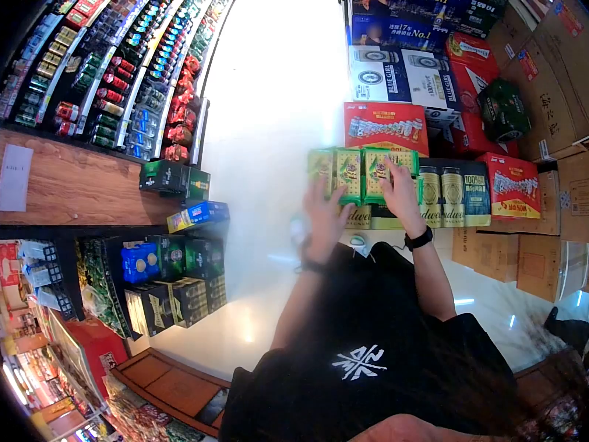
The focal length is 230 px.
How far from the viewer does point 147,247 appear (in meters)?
1.107

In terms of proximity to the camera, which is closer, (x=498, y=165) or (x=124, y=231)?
(x=498, y=165)

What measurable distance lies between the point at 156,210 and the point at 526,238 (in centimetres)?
208.6

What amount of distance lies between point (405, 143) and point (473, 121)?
31.0 cm

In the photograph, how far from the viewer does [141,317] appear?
911 millimetres

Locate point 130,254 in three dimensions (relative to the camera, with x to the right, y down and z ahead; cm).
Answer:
(-91.2, 18.1, 99.5)

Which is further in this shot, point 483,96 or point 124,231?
point 124,231

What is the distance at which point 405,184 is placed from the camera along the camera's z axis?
0.428 m

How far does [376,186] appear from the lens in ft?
1.607

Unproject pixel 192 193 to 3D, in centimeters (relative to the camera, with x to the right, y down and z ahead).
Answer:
(-74.4, -19.5, 152.5)

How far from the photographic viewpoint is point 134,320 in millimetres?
922

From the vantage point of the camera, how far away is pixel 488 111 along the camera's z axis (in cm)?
49.4

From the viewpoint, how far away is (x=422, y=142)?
604 millimetres

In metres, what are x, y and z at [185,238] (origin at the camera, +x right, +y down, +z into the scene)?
(-0.730, 0.117, 1.383)

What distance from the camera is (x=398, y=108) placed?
0.626m

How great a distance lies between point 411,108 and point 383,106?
0.098 m

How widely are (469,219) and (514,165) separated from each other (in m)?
0.290

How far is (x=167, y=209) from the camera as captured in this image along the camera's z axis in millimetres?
1387

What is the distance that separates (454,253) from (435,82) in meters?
1.080

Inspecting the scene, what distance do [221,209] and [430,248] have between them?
1395mm
